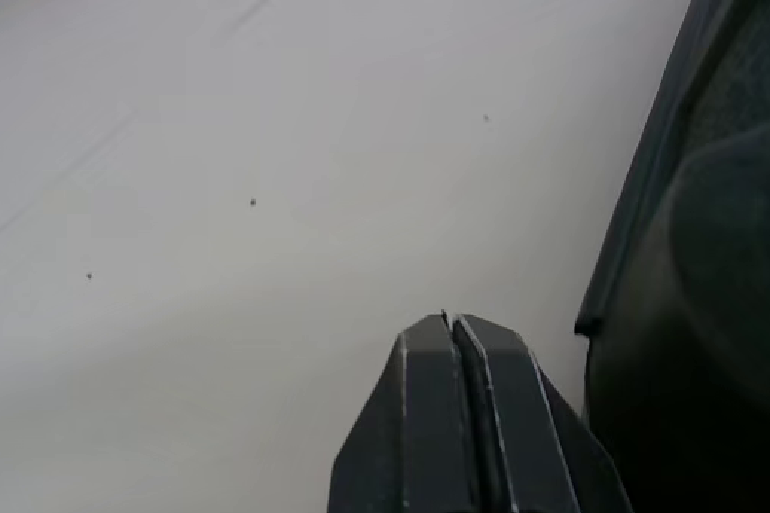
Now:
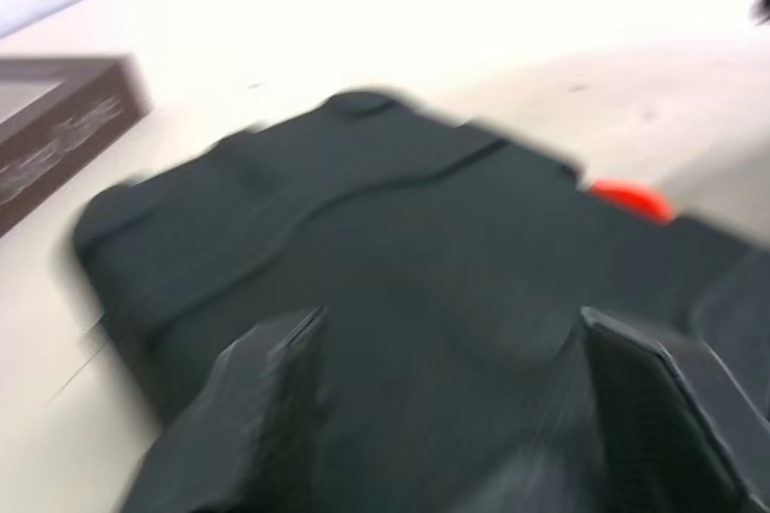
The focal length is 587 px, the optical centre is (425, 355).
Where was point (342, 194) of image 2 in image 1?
out of view
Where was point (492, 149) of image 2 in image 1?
out of view
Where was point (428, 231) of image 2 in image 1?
out of view
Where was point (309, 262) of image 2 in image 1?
out of view
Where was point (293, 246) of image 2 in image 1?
out of view
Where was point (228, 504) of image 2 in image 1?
on the gripper
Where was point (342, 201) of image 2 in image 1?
out of view
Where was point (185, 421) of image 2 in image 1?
on the gripper
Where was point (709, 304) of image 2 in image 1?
out of view
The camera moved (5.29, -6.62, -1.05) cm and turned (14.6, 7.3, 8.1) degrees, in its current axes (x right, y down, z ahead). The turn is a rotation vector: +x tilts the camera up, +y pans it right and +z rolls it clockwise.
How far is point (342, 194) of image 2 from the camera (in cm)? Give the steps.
In image 1: out of view, so can't triangulate
Estimated depth ≈ 15.7 cm
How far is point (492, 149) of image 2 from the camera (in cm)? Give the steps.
In image 1: out of view, so can't triangulate
Estimated depth ≈ 17.7 cm
